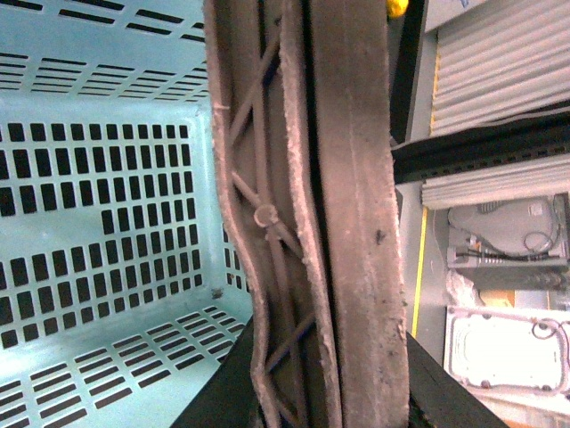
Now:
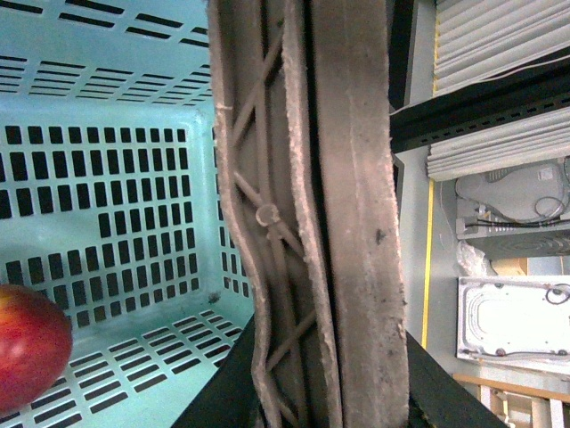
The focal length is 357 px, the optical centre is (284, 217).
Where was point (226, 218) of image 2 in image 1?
moved
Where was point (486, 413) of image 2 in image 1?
on the gripper
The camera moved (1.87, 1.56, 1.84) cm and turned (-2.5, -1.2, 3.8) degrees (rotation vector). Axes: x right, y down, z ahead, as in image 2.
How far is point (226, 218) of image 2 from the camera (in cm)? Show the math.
In image 1: it moved, so can't triangulate
Depth by eye ≈ 7.5 cm
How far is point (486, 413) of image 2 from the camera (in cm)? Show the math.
In image 1: it moves with the camera, so can't triangulate
Depth by eye ≈ 6.0 cm
